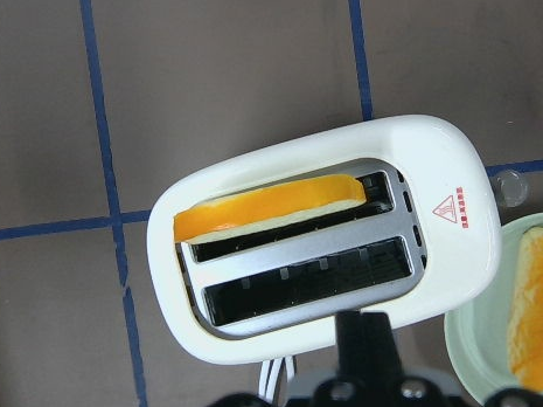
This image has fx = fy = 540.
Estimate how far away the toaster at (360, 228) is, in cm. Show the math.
Real size ≈ 21.7 cm
Edge pixels: (153, 285), (492, 193)
Size in the image = √((492 − 153)² + (285 − 193)²) = 351 px
Distance from the camera = focal length × real size / size in the image = 540 × 21.7 / 351 = 33.4 cm
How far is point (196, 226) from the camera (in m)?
0.268
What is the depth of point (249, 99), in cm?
49.2
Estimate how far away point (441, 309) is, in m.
0.332
